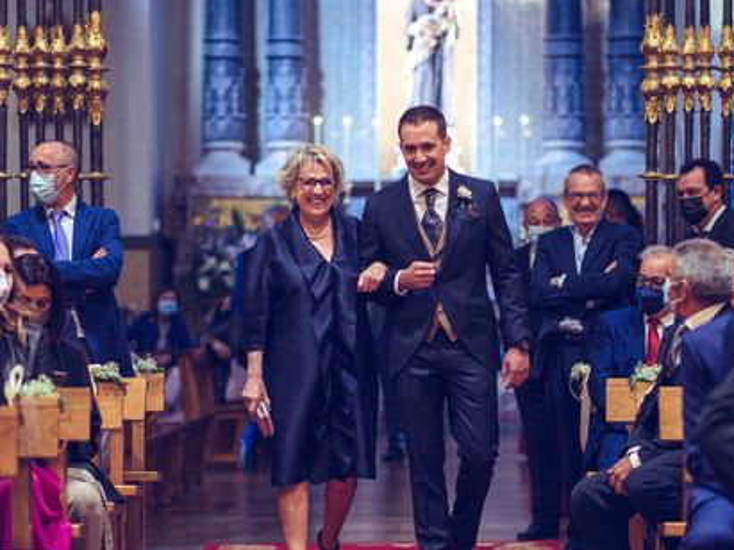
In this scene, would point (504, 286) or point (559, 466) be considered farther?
point (559, 466)

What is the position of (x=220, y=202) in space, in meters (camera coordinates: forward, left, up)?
(18.04, 1.27, 0.62)

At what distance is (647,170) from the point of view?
30.3 feet

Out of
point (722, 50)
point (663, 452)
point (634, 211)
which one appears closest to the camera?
point (663, 452)

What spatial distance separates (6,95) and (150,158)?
25.3 ft

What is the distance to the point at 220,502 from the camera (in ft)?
39.1

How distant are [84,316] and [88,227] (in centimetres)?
39

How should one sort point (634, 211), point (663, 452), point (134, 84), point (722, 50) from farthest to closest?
1. point (134, 84)
2. point (634, 211)
3. point (722, 50)
4. point (663, 452)

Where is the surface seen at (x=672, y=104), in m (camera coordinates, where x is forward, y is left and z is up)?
(9.21, -1.35, 0.75)

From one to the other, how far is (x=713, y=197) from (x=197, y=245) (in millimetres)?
9389

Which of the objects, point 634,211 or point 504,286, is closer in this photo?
point 504,286

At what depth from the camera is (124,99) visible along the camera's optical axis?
1687 centimetres

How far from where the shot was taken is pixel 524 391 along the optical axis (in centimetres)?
984

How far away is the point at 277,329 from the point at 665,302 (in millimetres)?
1552

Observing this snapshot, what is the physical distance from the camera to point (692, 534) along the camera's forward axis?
5.61 m

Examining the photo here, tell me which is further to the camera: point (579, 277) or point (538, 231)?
point (538, 231)

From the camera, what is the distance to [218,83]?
18.5m

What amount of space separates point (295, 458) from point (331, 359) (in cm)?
41

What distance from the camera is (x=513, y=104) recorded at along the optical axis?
18979 millimetres

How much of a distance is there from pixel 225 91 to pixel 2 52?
8997 mm

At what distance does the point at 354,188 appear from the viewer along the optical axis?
18473 millimetres

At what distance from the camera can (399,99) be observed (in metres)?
19.2

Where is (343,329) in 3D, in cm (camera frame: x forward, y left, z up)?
(797, 9, -21)
